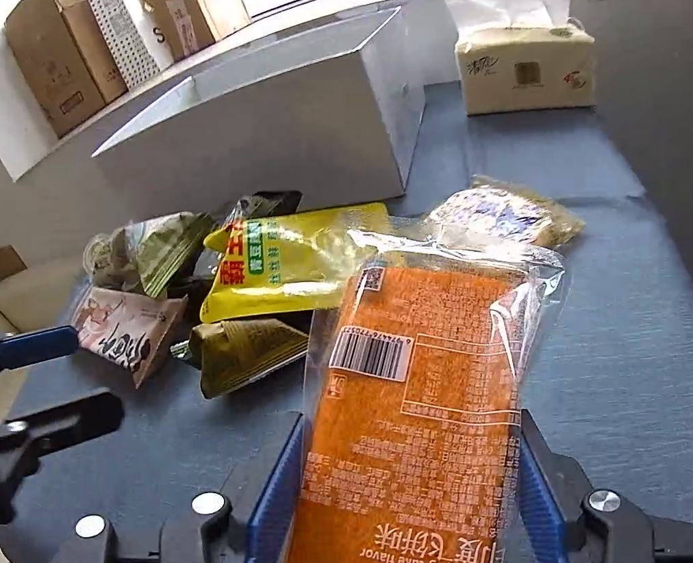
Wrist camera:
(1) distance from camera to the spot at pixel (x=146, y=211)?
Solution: 392 mm
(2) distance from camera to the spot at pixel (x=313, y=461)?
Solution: 102 mm
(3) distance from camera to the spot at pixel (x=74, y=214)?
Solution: 808 mm
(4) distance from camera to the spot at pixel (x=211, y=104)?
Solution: 292 mm
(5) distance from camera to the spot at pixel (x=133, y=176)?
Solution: 360 mm
